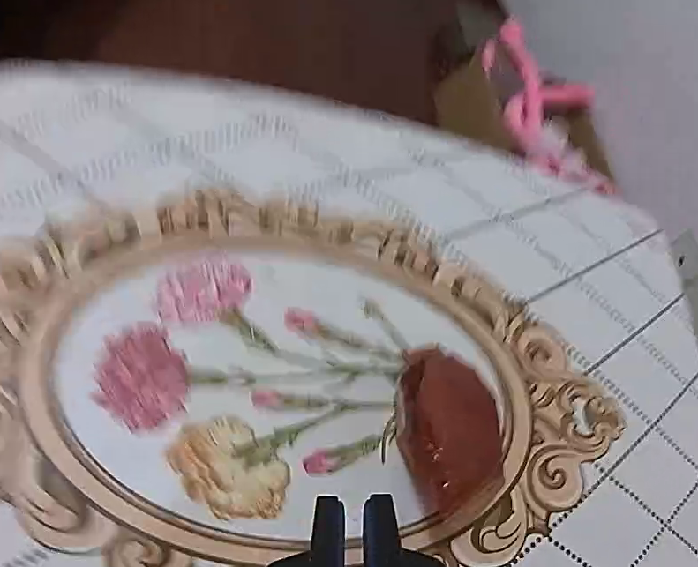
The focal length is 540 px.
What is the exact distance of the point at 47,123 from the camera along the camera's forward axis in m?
0.27

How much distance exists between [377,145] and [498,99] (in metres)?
0.68

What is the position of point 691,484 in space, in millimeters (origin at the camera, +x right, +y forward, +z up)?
(232, 292, -126)

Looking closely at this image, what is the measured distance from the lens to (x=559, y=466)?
0.864 feet

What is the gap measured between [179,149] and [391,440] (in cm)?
19.2

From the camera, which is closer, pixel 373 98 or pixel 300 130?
pixel 300 130

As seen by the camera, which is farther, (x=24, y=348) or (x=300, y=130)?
(x=300, y=130)

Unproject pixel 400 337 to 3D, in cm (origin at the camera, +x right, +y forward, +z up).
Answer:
(2.6, 27.0, -2.7)

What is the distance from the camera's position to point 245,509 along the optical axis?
203mm

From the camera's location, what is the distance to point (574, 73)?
3.444ft

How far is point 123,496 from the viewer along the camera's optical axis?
0.19 meters

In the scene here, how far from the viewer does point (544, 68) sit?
3.836ft

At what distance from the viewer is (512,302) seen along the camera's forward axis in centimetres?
30.8

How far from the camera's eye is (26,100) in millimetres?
271

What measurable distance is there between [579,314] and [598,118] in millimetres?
802

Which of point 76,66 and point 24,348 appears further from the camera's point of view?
point 76,66

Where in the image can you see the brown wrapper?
(452,428)

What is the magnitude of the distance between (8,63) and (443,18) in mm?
1092
